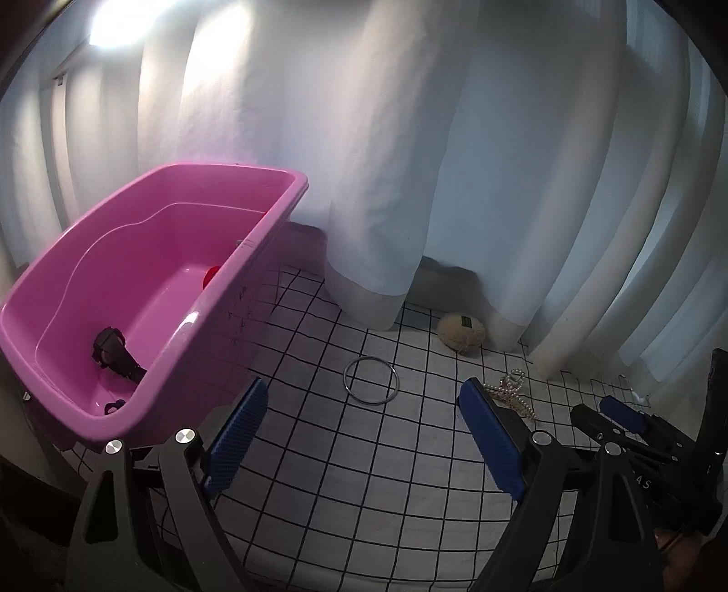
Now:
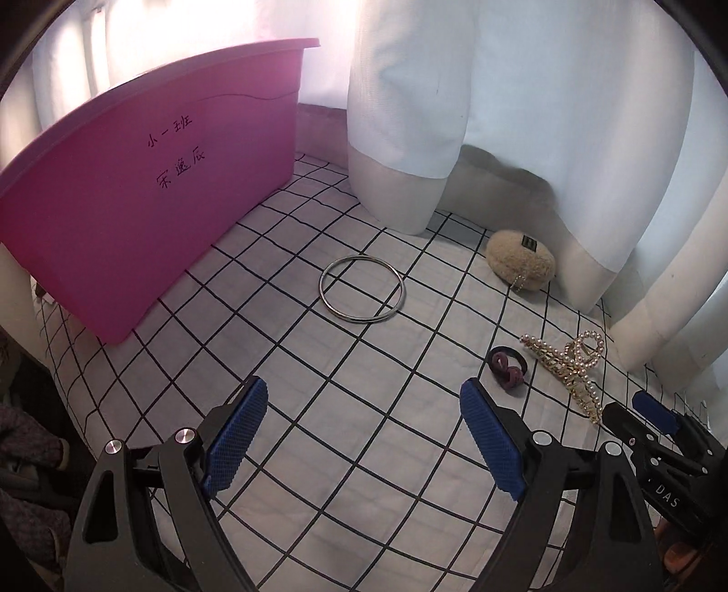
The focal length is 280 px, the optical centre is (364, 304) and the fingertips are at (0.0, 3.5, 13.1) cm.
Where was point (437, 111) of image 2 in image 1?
[407, 251]
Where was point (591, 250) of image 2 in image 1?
[509, 316]
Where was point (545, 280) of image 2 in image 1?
[479, 342]
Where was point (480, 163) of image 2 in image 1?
[425, 266]
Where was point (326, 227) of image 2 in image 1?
[329, 337]
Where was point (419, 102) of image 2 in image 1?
[396, 247]
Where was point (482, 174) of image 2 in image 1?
[426, 272]
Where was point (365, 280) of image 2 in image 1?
[371, 374]
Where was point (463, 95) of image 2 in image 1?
[424, 236]
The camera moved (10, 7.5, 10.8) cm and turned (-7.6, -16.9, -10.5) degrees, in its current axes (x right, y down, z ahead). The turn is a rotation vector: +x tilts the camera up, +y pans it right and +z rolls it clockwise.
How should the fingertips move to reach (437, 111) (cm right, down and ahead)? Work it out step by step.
Same point in image 1: (407, 251)
Lens distortion: too large to triangulate
Depth: about 18.8 cm
Right of the camera: about 6.1 cm
Down from the camera: about -16.1 cm
Offset = (right, down, depth) - fingertips = (6.1, -16.1, 18.8) - (0.0, 3.5, 13.1) = (6.1, -19.6, 5.7) cm
Between the fingers? no
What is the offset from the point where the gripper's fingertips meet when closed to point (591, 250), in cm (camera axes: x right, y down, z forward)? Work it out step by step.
Same point in image 1: (509, 316)
Lens distortion: too large to triangulate
Depth: about 20.0 cm
Right of the camera: about 21.9 cm
Down from the camera: about -5.1 cm
Offset = (right, down, depth) - fingertips = (21.9, -5.1, 20.0) - (0.0, 3.5, 13.1) = (21.9, -8.6, 6.9) cm
Between the fingers? no
